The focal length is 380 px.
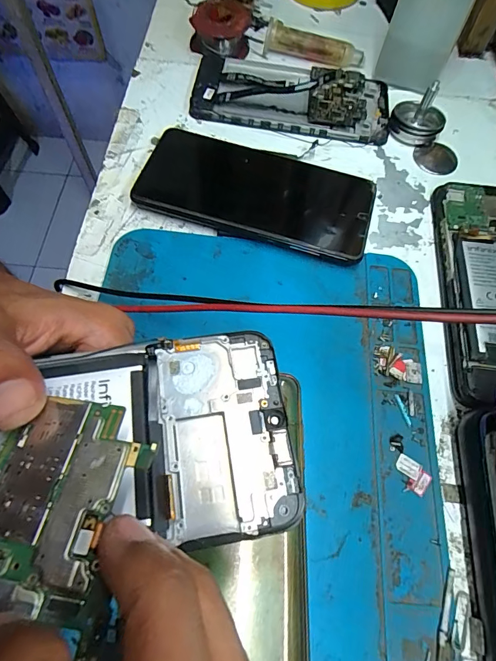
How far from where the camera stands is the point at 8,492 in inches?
3.89

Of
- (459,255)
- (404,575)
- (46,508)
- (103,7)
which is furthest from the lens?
(103,7)

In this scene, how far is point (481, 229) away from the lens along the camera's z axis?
253mm

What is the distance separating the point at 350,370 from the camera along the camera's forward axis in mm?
225

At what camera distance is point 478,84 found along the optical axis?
34.0 cm

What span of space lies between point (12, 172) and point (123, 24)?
0.74 m

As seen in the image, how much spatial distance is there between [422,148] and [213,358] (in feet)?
0.87

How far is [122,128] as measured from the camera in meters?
0.30

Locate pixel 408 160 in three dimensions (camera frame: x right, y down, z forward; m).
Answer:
(0.126, -0.133, 0.299)

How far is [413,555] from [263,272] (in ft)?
0.57

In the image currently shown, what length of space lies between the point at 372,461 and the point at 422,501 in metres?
0.03

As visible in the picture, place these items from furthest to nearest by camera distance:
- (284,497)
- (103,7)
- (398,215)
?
(103,7)
(398,215)
(284,497)

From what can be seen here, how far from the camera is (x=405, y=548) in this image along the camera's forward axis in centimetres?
18.6

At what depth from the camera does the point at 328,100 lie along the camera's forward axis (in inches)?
12.20

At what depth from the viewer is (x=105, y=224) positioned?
0.26m

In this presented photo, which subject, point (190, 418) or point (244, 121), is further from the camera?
point (244, 121)

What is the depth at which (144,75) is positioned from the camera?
0.33 m

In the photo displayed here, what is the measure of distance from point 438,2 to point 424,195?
13.6 centimetres

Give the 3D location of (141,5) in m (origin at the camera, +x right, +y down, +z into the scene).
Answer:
(-0.327, -0.997, 1.174)

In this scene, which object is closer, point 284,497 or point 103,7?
point 284,497

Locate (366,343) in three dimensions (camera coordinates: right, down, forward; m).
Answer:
(0.071, 0.008, 0.231)

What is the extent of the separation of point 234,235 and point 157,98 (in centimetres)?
15.5

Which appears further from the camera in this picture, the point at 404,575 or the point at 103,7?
the point at 103,7
